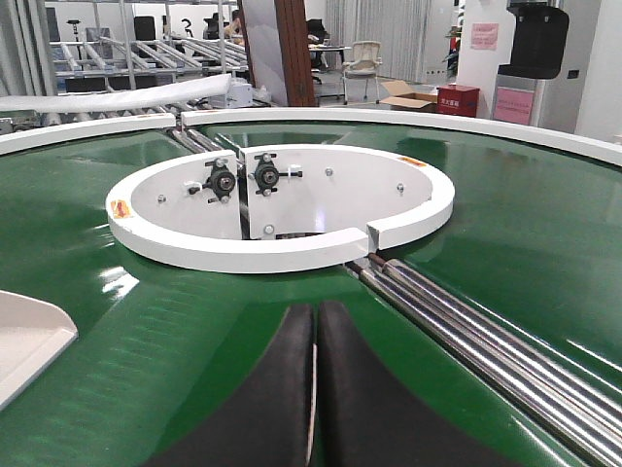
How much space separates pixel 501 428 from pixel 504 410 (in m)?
0.024

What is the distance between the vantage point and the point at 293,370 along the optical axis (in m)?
0.090

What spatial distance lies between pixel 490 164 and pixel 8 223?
1.029 meters

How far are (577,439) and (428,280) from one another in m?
0.273

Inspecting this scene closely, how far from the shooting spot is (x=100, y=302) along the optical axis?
1.987ft

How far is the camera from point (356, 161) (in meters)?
1.153

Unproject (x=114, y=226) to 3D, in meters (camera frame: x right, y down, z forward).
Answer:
(-0.308, 0.012, 0.751)

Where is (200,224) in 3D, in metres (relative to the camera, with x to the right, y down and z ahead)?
(-0.255, 0.013, 1.098)

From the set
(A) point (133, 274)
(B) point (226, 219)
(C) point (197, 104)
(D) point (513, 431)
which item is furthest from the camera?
(C) point (197, 104)

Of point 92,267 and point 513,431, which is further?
point 92,267

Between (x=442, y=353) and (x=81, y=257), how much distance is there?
0.527 meters

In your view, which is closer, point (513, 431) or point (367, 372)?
point (367, 372)

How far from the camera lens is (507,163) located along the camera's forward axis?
1.193 metres

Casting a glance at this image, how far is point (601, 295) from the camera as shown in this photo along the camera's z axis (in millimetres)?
628

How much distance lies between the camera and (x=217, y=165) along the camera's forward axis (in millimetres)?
1102

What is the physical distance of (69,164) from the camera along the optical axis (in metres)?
1.171

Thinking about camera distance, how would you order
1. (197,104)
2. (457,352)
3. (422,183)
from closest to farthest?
(457,352), (422,183), (197,104)

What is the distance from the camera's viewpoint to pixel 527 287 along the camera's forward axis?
25.36 inches

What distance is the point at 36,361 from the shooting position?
0.498 metres

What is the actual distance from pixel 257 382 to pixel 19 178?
3.848 ft

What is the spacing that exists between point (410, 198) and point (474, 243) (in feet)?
0.895

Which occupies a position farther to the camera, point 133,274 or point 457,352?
point 133,274

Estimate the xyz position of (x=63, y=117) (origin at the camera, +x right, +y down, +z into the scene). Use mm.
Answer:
(-1032, -420, 2011)
